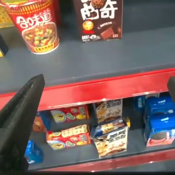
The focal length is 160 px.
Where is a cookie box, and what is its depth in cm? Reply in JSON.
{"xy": [98, 19], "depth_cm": 31.2}
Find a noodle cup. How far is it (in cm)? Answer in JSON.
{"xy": [36, 25], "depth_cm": 28.1}
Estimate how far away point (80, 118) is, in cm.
63.7
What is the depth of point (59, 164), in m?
0.571
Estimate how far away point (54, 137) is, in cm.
54.5
